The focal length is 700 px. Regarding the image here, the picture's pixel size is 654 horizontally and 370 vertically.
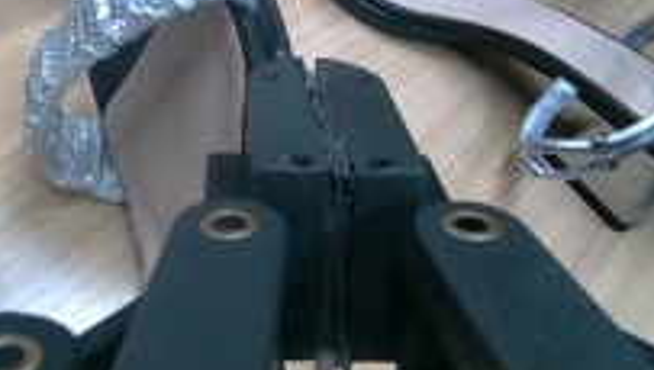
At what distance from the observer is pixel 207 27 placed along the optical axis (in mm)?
193

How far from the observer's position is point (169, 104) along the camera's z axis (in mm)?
214

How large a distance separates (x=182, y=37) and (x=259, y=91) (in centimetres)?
10.4

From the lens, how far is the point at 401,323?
9.0 centimetres

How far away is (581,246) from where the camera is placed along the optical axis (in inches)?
12.49

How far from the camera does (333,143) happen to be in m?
0.096

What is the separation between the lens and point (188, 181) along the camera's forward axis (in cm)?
21.2

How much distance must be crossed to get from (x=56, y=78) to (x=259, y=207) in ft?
0.446

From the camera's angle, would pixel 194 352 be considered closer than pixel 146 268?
Yes

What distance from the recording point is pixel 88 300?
0.717 feet

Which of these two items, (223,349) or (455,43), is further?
(455,43)

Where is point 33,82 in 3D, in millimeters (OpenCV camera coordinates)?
(-87, -31, 199)

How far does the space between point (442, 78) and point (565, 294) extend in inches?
11.18

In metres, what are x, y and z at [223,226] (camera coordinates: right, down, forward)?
(-0.012, 0.005, 0.079)

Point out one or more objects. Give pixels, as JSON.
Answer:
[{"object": "silver-strapped sandal", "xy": [146, 33]}]

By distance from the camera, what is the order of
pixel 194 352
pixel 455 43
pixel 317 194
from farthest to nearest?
pixel 455 43 > pixel 317 194 > pixel 194 352

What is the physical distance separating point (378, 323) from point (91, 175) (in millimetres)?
166

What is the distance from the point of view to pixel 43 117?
0.204m
